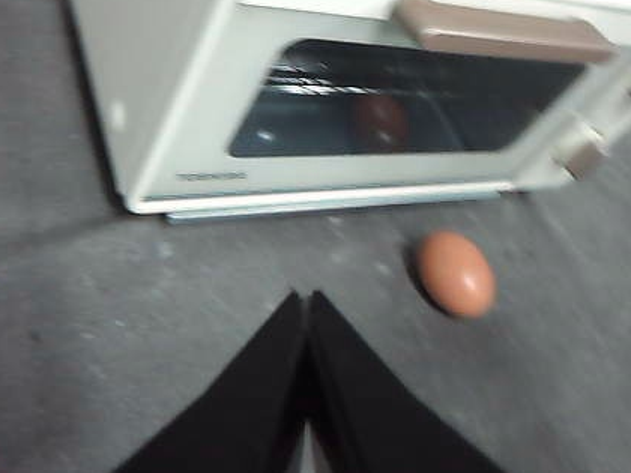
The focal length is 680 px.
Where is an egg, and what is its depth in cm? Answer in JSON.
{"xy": [458, 275], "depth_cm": 44.5}
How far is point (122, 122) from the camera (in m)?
0.359
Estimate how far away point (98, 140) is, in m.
0.423
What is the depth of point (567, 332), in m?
0.490
